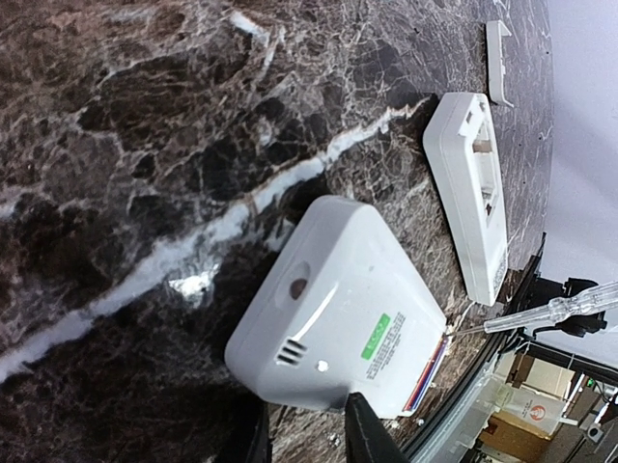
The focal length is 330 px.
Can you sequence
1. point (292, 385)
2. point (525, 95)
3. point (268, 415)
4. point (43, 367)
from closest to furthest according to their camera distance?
point (43, 367) < point (292, 385) < point (268, 415) < point (525, 95)

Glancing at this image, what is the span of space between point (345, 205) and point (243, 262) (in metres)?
0.03

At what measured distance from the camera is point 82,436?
5.6 centimetres

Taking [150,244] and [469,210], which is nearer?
[150,244]

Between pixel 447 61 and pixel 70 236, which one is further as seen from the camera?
pixel 447 61

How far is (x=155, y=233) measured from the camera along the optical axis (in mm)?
62

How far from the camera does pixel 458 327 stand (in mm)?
218

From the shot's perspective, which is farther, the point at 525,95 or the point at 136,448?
the point at 525,95

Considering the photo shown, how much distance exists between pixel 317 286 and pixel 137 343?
0.04 metres

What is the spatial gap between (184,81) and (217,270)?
0.138 feet

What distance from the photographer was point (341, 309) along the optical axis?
0.259ft

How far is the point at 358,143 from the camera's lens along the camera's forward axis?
3.85 inches

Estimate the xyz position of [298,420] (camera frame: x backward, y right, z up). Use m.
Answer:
(-0.109, -0.001, -0.069)

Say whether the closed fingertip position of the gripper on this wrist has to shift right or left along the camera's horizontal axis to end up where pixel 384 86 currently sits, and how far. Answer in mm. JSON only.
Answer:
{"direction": "right", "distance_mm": 26}

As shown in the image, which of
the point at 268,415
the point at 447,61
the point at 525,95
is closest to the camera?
the point at 268,415

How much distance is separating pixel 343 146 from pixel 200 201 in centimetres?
4.6

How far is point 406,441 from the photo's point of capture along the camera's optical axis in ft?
0.70

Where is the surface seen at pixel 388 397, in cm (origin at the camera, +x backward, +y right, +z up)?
(-11.6, 3.4, -6.5)

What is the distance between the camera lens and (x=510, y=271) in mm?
324

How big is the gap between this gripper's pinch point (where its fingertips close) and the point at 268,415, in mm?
15

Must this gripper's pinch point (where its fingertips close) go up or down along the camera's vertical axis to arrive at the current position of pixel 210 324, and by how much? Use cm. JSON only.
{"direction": "up", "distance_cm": 3.2}

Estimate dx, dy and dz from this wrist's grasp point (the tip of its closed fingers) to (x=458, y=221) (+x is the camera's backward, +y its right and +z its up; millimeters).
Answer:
(-52, 72, 59)

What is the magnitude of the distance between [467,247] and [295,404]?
0.408 ft

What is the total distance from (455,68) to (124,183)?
0.15m

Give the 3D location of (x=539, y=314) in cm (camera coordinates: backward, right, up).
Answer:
(-14.1, 12.7, -4.4)

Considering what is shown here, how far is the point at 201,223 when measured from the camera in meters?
0.07

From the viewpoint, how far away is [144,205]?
0.06 meters
